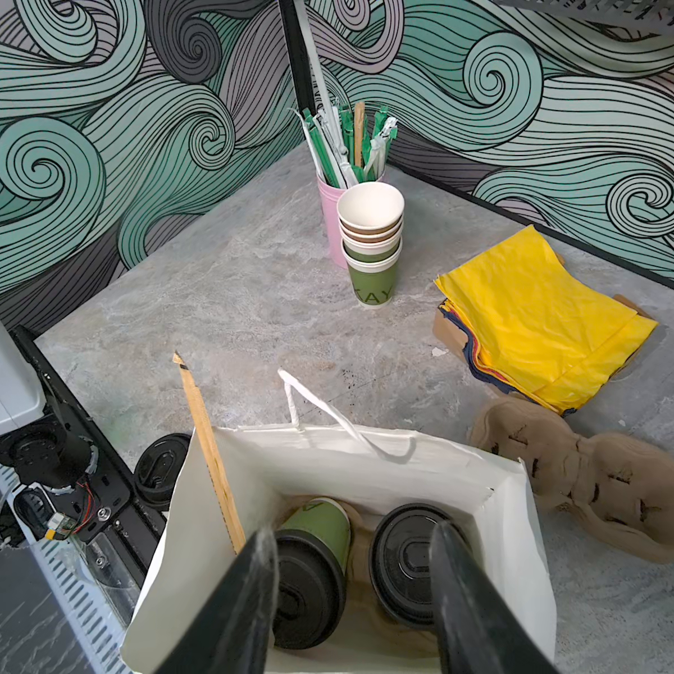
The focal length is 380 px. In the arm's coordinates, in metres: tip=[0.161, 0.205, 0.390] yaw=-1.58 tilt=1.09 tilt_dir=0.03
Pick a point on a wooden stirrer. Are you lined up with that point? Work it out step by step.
Wooden stirrer: pixel (212, 466)
Where the gripper would land if lowered straight down: (373, 607)
Gap right in the picture ≈ -0.096 m
Gap up in the picture ≈ 0.061 m
Picture right, in the arm's axes = (cos(yaw), sin(yaw)) = (cos(-1.58), sin(-1.58)) = (-0.009, -1.000)
Picture up, in the arm's axes = (-sin(yaw), cos(yaw)) = (1.000, -0.009)
Move = gap right × picture right + gap up × picture up = -0.096 × (-0.009, -1.000) + 0.061 × (1.000, -0.009) = (0.062, 0.095) m
New position = tip + move = (0.161, 0.205) + (0.062, 0.095) = (0.223, 0.300) m
Length of the move = √(0.062² + 0.095²) = 0.113 m
Lined up (within 0.02 m)? 0.113 ≥ 0.02, so no
